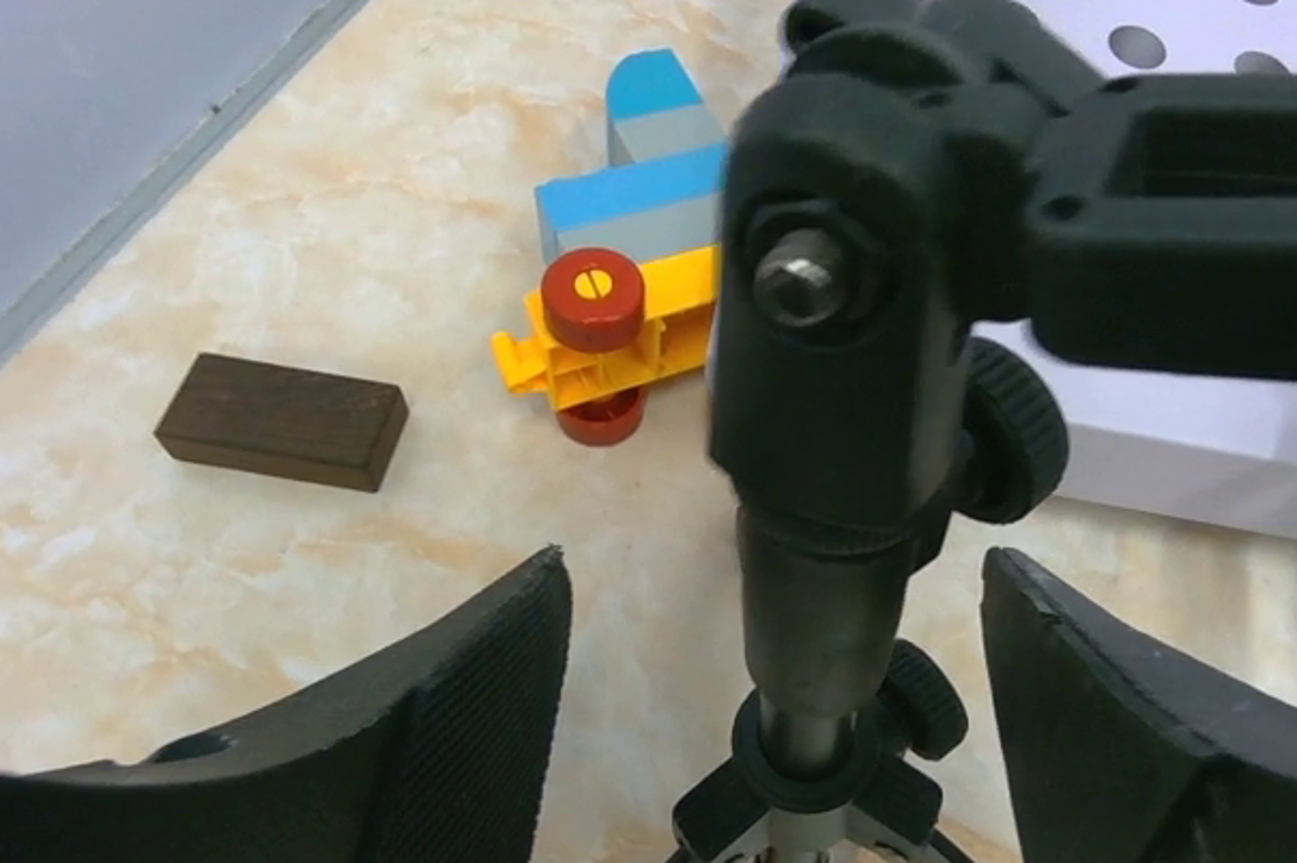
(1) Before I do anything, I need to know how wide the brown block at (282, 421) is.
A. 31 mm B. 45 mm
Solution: A. 31 mm
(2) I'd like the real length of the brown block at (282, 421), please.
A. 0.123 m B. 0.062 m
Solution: B. 0.062 m
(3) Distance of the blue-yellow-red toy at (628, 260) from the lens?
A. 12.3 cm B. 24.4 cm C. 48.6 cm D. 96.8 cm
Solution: B. 24.4 cm
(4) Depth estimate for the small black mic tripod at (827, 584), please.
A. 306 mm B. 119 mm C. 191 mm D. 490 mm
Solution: B. 119 mm
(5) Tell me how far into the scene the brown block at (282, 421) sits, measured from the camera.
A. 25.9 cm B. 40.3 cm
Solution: A. 25.9 cm
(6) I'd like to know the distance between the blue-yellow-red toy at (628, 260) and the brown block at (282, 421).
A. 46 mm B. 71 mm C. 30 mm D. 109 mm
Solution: D. 109 mm
